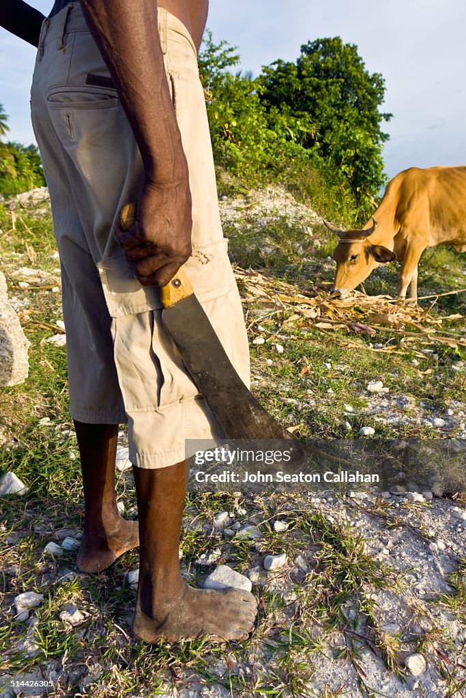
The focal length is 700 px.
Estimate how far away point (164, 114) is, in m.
1.052
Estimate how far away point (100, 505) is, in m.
1.420
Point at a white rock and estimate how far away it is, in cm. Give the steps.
Pixel: (226, 579)
Endpoints: (206, 577), (252, 582)
Apparent span = sqrt((252 - 206)**2 + (582 - 577)**2) = 46 px
True span ~ 9.2 cm
Distance = focal length * true span / apparent span = 700 * 9.2 / 46 = 140.0 cm
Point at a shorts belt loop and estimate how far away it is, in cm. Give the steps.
Pixel: (162, 28)
Endpoints: (162, 7), (164, 54)
Apparent span = sqrt((164 - 162)**2 + (54 - 7)**2) = 47 px
True span ~ 7.4 cm
Distance = focal length * true span / apparent span = 700 * 7.4 / 47 = 110.2 cm
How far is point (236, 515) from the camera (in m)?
1.622
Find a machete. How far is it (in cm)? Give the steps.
Pixel: (211, 360)
Endpoints: (121, 210), (293, 459)
Apparent span = sqrt((293 - 121)**2 + (459 - 210)**2) = 303 px
True span ~ 51.7 cm
Distance = focal length * true span / apparent span = 700 * 51.7 / 303 = 119.4 cm
